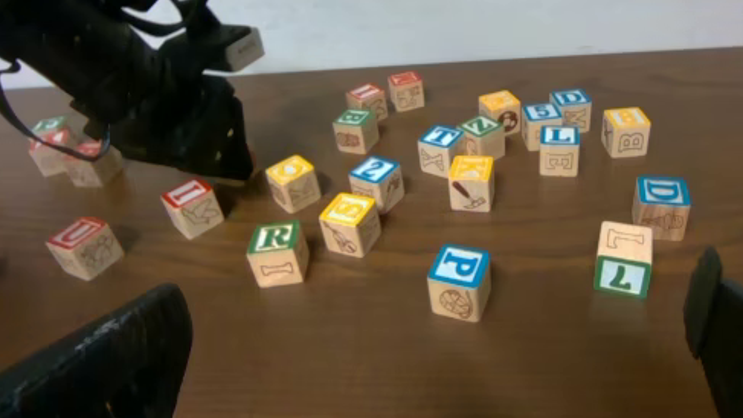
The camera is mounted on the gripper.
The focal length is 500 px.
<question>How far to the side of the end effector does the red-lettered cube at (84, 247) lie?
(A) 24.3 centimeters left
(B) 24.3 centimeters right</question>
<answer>A</answer>
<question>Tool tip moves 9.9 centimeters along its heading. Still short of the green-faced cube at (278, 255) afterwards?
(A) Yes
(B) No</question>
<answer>A</answer>
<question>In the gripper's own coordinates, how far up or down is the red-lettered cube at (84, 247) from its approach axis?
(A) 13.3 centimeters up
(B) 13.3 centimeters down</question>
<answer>B</answer>
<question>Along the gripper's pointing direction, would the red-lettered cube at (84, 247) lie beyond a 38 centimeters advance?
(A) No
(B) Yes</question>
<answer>A</answer>
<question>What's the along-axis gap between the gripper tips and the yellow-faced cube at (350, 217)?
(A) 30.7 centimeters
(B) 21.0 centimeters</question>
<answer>B</answer>
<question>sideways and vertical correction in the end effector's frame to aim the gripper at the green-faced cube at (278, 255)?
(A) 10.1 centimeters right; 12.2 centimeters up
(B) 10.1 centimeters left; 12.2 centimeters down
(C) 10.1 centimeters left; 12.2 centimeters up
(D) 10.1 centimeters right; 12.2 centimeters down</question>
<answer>B</answer>
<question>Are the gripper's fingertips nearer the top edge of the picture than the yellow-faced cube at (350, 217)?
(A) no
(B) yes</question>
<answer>A</answer>
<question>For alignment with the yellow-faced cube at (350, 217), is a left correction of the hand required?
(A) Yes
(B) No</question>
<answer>A</answer>
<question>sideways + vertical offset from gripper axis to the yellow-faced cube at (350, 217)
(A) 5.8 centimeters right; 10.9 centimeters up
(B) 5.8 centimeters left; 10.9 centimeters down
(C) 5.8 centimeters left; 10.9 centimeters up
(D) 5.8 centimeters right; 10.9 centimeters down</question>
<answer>B</answer>
